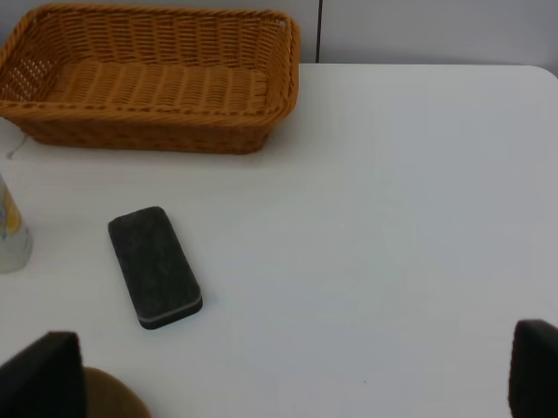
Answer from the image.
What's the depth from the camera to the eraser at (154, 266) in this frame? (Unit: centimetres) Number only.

44.5

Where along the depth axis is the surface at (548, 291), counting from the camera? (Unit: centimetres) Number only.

45.6

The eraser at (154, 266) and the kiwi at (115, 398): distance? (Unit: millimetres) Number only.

112

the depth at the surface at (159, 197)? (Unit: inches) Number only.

20.9

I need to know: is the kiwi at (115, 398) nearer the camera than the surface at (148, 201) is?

yes

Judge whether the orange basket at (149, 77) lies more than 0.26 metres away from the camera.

yes

